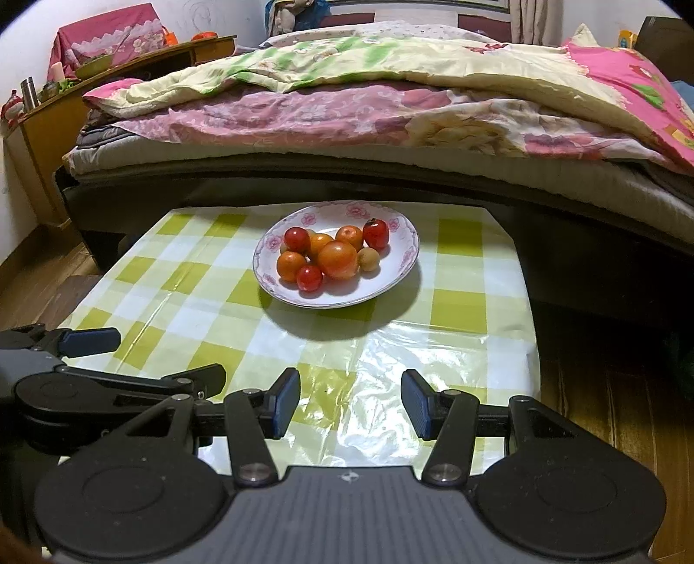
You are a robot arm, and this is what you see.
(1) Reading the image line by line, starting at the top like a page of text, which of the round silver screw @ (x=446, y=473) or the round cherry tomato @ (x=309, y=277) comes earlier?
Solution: The round cherry tomato.
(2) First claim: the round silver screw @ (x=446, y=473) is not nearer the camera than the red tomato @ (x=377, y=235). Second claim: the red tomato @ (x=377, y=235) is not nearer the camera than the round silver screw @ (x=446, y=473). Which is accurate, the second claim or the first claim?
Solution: The second claim.
